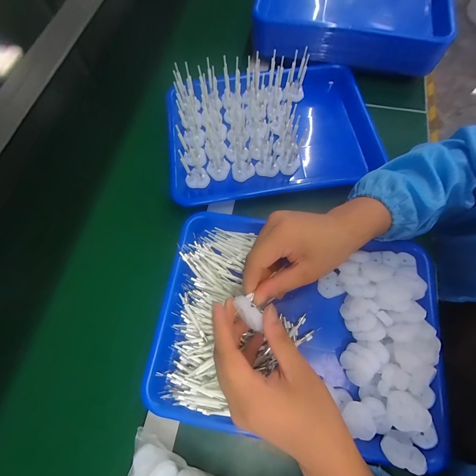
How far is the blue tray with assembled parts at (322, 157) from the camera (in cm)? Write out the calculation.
Edge pixels: (169, 150), (373, 123)
True size ≈ 34.3 cm
Size in the image = √((373 − 169)² + (150 − 123)²) = 206 px
Focal length ≈ 230 px
Distance = focal length × true size / size in the image = 230 × 34.3 / 206 = 38.3 cm
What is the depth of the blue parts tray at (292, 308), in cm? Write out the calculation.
Edge pixels: (142, 378), (450, 442)
True size ≈ 38.5 cm
Size in the image = √((450 − 142)² + (442 − 378)²) = 315 px
Distance = focal length × true size / size in the image = 230 × 38.5 / 315 = 28.1 cm
